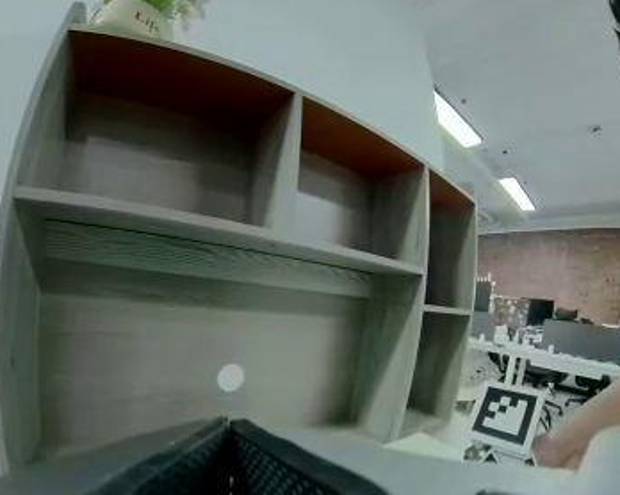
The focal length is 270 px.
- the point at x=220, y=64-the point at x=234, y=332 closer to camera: The point at x=220, y=64.
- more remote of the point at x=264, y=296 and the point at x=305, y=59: The point at x=305, y=59.
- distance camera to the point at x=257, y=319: 44 cm.
